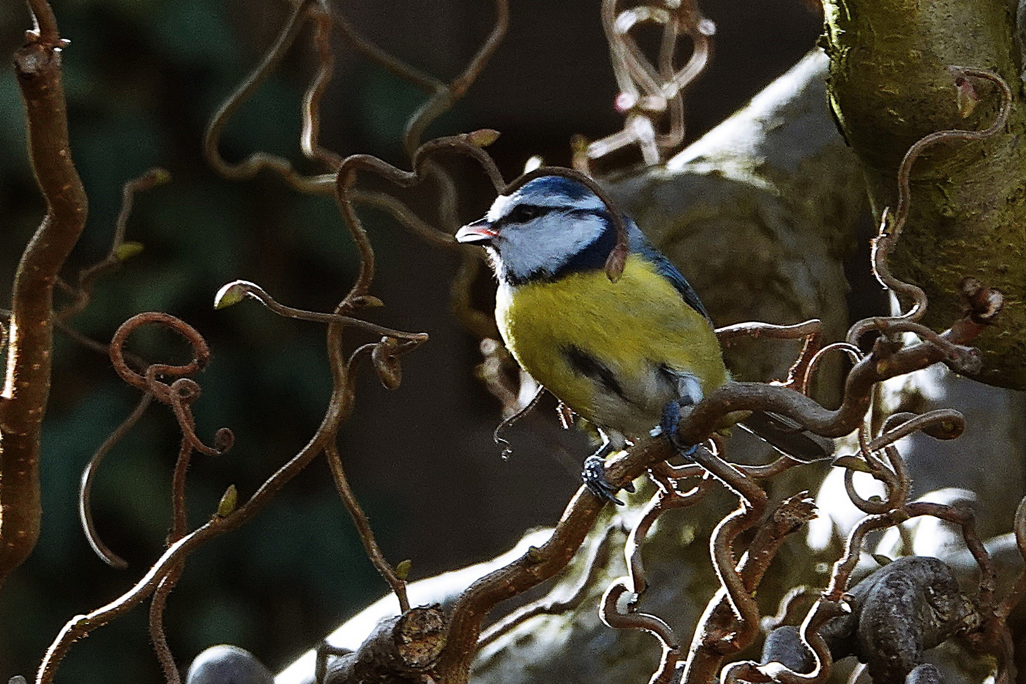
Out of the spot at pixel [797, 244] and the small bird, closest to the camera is the small bird.
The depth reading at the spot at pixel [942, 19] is 37.3 centimetres.
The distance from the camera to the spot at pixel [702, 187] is 55.3 centimetres.
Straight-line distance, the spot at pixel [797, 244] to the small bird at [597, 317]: 15.0 centimetres.
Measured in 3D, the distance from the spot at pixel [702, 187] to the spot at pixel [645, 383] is 14.2 centimetres.
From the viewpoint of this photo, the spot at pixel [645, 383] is 42.5 centimetres away.
